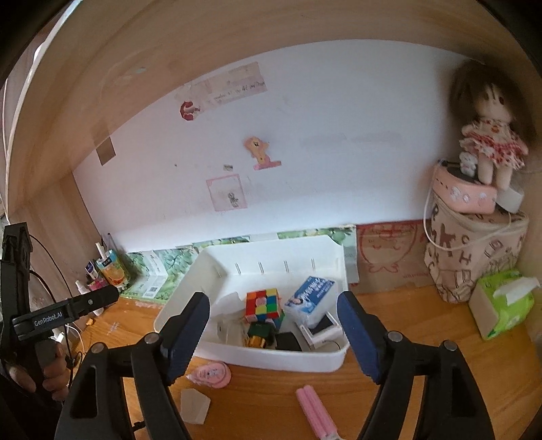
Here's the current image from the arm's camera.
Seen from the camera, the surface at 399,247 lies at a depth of 15.2 inches.
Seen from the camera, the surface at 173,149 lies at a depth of 14.1 inches.
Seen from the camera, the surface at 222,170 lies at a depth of 14.6 inches.
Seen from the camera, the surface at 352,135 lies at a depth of 11.6 inches.
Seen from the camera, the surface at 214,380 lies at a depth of 10.4 inches.
